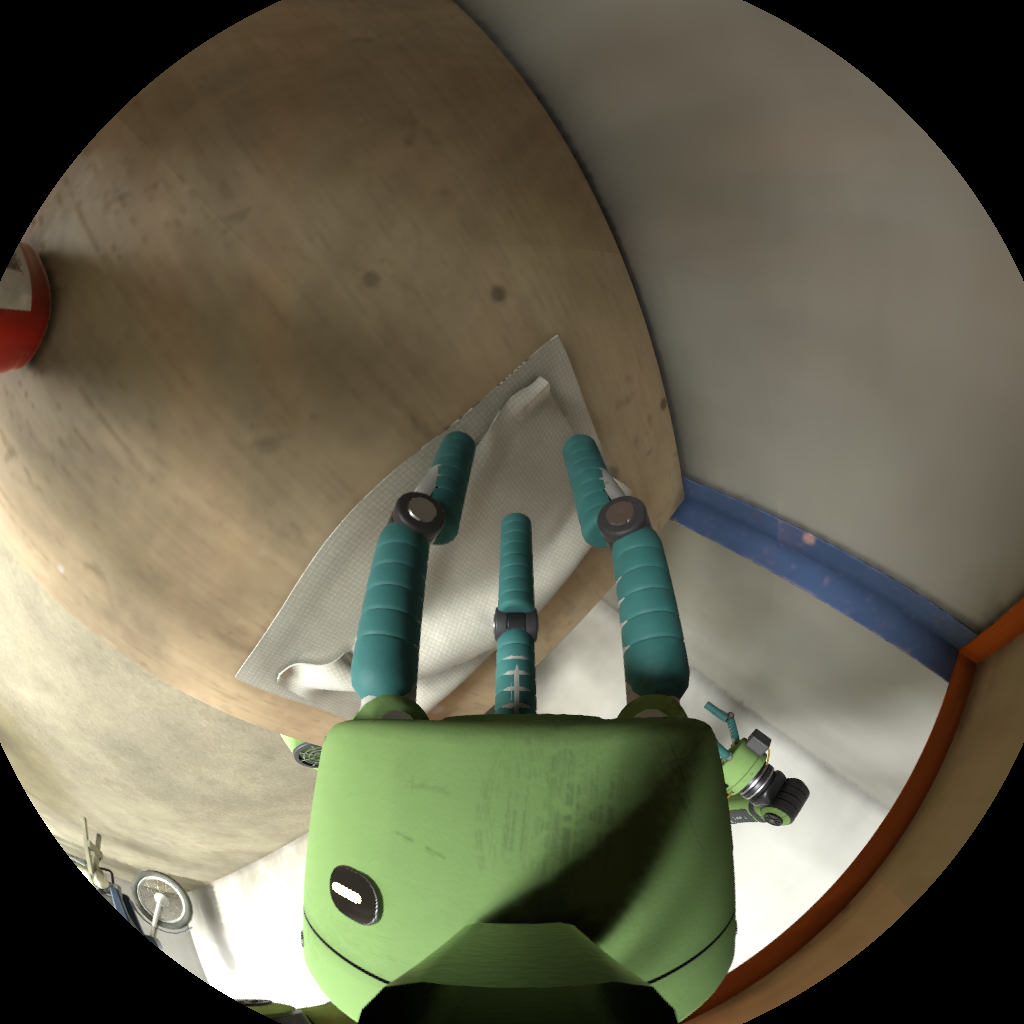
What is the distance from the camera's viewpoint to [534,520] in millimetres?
239

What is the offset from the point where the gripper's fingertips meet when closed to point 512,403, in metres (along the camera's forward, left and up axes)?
(0.060, 0.002, 0.055)

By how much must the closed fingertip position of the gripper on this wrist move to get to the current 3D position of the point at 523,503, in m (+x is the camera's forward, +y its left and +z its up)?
(0.098, -0.005, -0.002)

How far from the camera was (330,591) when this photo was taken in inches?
6.82

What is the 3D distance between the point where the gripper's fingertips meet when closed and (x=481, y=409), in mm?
76

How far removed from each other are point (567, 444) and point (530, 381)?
89 mm

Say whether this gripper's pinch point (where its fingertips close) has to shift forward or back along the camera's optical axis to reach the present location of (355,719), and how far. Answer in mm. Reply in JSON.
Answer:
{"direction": "back", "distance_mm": 88}

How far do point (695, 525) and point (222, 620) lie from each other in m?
0.430

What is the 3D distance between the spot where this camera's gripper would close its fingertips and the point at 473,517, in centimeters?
8.3

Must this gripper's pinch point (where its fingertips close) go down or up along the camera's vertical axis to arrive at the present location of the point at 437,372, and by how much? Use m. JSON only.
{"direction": "up", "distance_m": 0.065}

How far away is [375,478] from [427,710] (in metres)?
0.194

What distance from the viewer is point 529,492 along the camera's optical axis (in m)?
0.227

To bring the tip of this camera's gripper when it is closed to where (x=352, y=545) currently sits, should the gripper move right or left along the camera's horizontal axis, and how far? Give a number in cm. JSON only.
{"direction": "left", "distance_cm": 9.0}

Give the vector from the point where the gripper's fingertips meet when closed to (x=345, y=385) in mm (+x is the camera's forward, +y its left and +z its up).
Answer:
(10, 81, 52)

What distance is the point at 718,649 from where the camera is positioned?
64.1 centimetres

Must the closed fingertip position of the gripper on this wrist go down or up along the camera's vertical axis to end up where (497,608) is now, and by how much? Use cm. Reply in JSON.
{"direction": "down", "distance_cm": 4.4}

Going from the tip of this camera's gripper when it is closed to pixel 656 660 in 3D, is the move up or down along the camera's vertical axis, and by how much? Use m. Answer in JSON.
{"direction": "down", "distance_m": 0.036}

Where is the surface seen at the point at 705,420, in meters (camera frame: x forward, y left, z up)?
(0.266, -0.176, 0.083)

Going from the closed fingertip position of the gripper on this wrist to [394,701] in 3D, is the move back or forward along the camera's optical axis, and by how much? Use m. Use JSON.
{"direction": "back", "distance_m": 0.079}

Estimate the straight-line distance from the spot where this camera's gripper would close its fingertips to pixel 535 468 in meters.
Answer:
0.095
